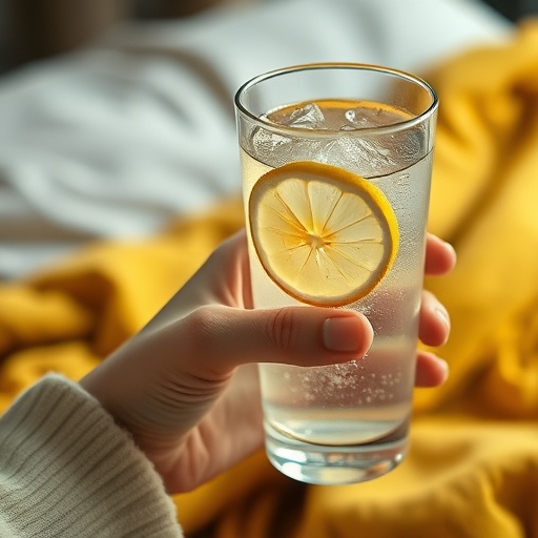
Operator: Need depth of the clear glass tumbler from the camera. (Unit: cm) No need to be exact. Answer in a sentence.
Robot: The z-distance from the camera to the clear glass tumbler is 53 centimeters.
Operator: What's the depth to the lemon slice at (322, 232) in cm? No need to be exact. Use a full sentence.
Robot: The distance between the camera and the lemon slice at (322, 232) comes out to 52 centimeters.
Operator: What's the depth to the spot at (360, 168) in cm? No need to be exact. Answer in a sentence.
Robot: Relative to the camera, the spot at (360, 168) sits at a depth of 53 centimeters.
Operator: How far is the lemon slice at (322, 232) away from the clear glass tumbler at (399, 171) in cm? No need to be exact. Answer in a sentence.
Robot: A straight line from the lemon slice at (322, 232) to the clear glass tumbler at (399, 171) would be 3 centimeters long.
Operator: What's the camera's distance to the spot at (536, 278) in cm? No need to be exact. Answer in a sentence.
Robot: The distance from the camera to the spot at (536, 278) is 76 centimeters.
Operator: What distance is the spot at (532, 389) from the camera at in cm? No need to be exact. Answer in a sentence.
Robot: The spot at (532, 389) appears at a camera distance of 72 centimeters.
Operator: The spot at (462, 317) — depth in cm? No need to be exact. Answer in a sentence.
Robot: In this image, the depth of the spot at (462, 317) is roughly 73 centimeters.
